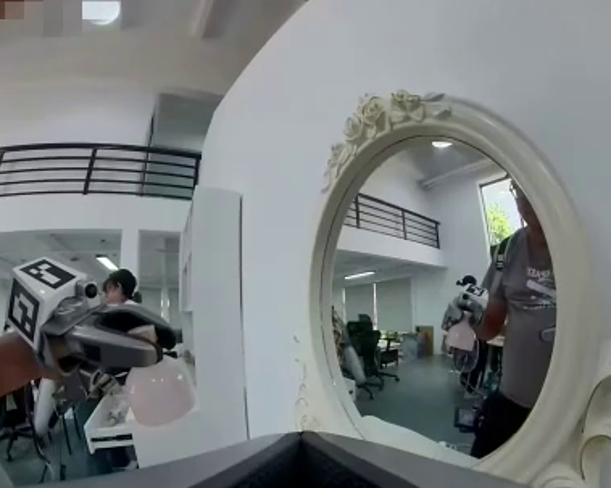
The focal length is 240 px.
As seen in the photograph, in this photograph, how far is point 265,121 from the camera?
1.143 metres

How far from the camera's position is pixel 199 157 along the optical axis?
3.787 m

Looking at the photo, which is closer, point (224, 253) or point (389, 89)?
point (389, 89)

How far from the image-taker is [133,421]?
791 millimetres

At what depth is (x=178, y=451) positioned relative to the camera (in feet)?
2.759

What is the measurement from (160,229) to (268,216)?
2.797 m

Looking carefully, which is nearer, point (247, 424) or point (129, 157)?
point (247, 424)

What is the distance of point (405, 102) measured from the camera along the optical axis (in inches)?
14.55

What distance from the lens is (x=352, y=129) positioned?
0.471 m

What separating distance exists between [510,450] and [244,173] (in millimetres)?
1489

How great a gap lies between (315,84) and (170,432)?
5.066 feet

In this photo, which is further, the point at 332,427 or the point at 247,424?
the point at 247,424

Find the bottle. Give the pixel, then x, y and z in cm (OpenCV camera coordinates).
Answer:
[160,395], at (-15.5, 15.1, 19.9)

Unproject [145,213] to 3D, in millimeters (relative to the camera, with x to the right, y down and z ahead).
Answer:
(-2153, -504, 3064)

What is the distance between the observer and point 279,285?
807 mm

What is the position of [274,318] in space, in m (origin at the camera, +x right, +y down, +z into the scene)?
(-0.109, 0.259, 0.828)

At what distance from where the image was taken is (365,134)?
0.454 m

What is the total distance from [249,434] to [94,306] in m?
1.273
